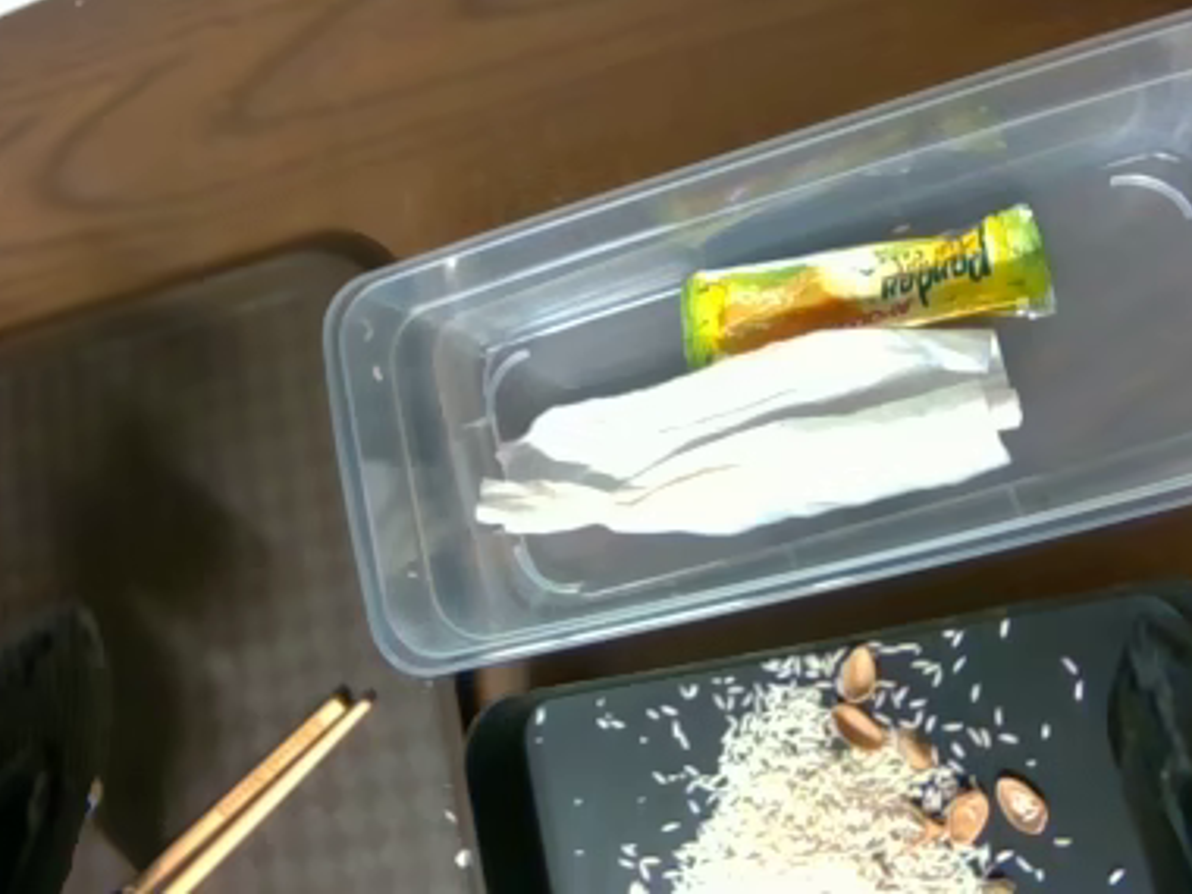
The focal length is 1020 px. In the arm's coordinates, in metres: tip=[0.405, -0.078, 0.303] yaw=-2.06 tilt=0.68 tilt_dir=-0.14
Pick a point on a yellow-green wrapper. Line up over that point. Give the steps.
Yellow-green wrapper: pixel (970, 271)
Spot straight below the gripper: (813, 575)
Error right in the picture ≈ 0.060 m
Error up in the picture ≈ 0.108 m
Picture right, in the arm's axes = (cos(yaw), sin(yaw)) = (cos(-2.06), sin(-2.06)) = (-0.470, -0.883)
Picture up, in the arm's axes = (-sin(yaw), cos(yaw)) = (0.883, -0.470)
Move = error right × picture right + error up × picture up = 0.060 × (-0.470, -0.883) + 0.108 × (0.883, -0.470) = (0.067, -0.104) m
Target = tip + move = (0.405, -0.078) + (0.067, -0.104) = (0.472, -0.182) m
Length of the move = √(0.067² + (-0.104)²) = 0.124 m
Already lined up (within 0.02 m)? 0.124 ≥ 0.02, so no
